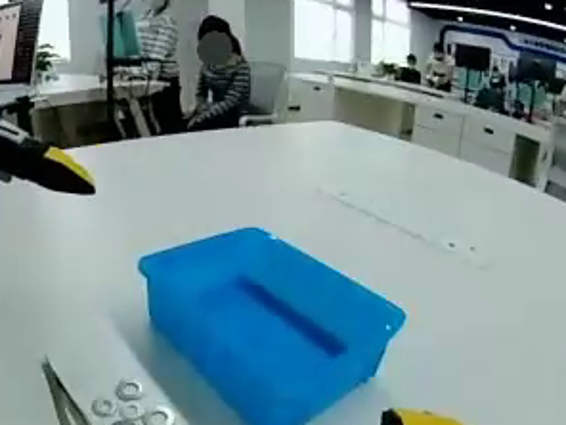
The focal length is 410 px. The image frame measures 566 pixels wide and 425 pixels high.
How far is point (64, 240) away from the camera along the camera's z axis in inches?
15.77

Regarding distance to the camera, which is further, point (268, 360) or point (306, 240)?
point (306, 240)

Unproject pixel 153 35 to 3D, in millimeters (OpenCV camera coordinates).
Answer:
(-805, -1219, 2463)

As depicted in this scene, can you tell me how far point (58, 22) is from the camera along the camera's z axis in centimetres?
355.1

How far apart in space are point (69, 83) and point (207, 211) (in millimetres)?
2539

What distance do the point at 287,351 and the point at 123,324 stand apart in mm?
130

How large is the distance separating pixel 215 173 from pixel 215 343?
1.554 ft

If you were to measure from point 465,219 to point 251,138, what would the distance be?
54.3 centimetres

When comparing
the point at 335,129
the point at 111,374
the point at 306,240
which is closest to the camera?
the point at 111,374

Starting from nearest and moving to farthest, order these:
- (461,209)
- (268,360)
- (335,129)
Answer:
(268,360) < (461,209) < (335,129)

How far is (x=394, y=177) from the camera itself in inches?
30.67

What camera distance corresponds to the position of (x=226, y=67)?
2.327 meters

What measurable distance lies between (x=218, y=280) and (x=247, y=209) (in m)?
0.203

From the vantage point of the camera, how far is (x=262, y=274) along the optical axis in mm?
359

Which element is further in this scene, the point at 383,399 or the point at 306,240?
the point at 306,240

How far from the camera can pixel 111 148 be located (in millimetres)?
784

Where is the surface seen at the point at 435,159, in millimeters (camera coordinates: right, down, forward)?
(404, -135, 999)

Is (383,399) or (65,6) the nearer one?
(383,399)

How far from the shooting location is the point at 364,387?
0.266 metres

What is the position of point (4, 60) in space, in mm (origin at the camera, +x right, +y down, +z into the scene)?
(-641, -389, 757)

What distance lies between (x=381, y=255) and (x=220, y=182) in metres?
0.293

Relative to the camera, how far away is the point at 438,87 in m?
5.085

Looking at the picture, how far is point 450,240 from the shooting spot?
52.9 centimetres
